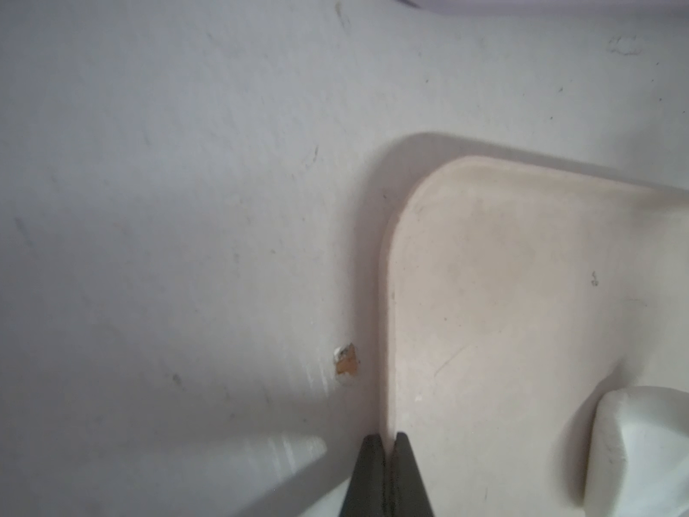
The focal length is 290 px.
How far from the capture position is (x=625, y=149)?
143mm

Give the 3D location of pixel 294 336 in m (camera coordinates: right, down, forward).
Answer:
(-0.015, 0.022, 0.087)

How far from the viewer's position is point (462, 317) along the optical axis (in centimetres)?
10.8

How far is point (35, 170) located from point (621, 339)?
249 mm

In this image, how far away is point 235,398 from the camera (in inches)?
3.24

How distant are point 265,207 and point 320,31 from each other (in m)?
0.047

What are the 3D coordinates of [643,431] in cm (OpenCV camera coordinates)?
(15.6, 8.5, 14.3)

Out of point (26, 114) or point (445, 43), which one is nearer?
point (26, 114)

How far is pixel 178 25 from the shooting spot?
0.067 metres

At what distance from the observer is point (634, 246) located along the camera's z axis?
15.5cm

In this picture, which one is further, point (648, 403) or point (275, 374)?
point (648, 403)

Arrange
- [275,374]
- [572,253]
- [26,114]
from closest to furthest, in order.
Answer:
[26,114] < [275,374] < [572,253]

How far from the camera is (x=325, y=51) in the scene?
80 mm

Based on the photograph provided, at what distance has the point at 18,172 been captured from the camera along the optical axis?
2.36 inches

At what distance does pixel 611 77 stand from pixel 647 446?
176 mm

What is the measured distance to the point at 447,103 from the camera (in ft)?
0.319

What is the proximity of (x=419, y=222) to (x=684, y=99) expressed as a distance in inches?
8.18

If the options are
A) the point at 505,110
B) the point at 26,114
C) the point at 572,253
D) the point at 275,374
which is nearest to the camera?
the point at 26,114

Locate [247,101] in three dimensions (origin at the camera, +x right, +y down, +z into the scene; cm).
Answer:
(-2.4, -3.7, 7.4)

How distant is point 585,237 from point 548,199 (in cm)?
3.2

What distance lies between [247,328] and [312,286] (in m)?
0.021

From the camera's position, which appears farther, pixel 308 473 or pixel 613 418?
pixel 613 418

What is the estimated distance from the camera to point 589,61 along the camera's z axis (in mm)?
131
